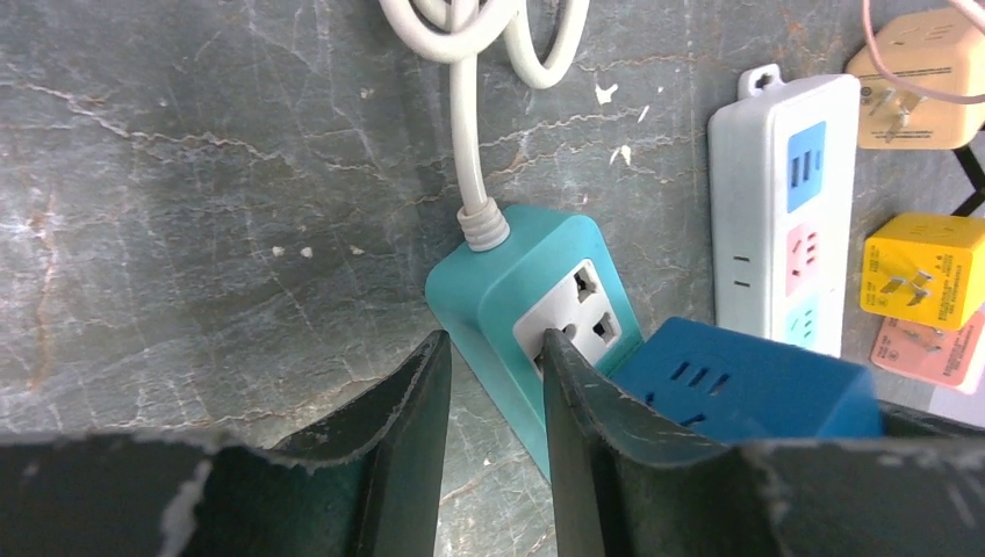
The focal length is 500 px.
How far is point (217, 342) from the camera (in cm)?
12.5
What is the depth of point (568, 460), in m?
0.09
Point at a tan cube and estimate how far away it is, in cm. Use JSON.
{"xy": [918, 76], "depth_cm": 25.6}
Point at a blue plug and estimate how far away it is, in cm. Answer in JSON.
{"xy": [743, 389], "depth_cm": 13.3}
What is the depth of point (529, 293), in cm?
14.0
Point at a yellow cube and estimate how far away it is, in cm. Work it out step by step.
Position in the image: (924, 270)
Edge pixels: (919, 323), (928, 213)
Apparent size = √((928 − 919)² + (323 − 213)²) = 110 px
Actual size ≈ 7.9 cm
Depth = focal length × actual size ÷ apparent size = 500 × 7.9 ÷ 110 = 35.9 cm
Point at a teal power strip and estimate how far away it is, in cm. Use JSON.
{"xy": [523, 302], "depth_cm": 13.9}
